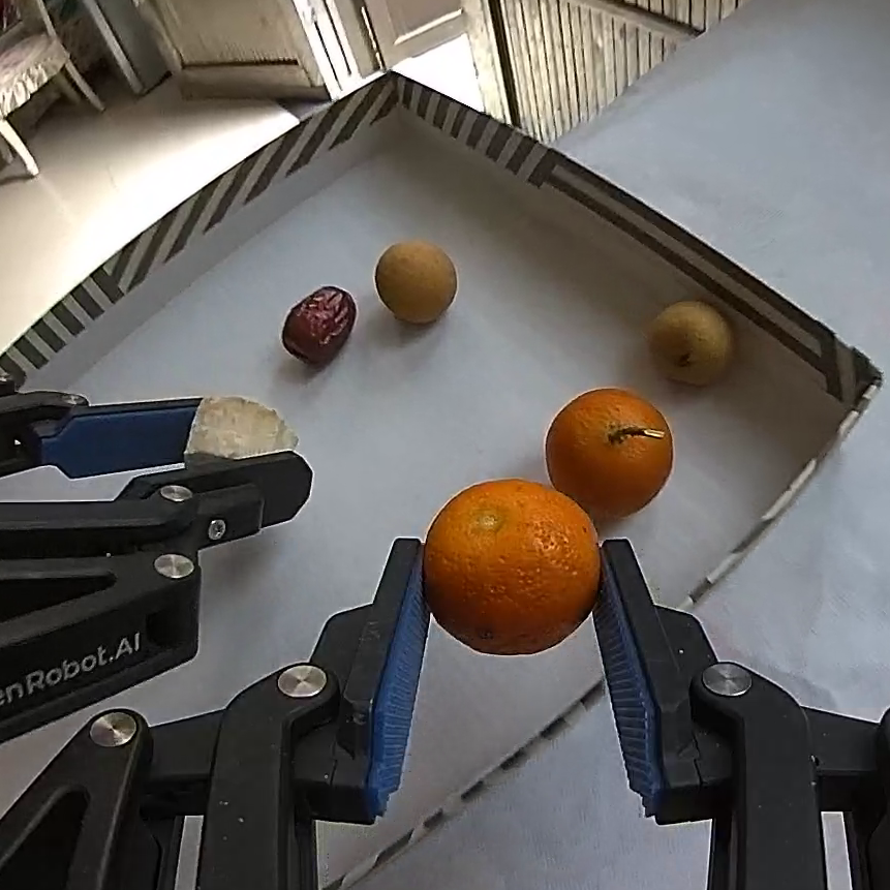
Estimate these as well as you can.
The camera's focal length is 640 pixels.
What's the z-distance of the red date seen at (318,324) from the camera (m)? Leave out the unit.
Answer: 0.201
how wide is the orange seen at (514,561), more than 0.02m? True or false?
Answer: True.
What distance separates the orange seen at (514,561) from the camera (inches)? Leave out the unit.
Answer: 4.2
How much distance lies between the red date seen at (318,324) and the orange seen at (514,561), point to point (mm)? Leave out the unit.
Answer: 124
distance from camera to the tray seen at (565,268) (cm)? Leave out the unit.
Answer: 21.2
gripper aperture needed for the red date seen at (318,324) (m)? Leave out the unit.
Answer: 0.021
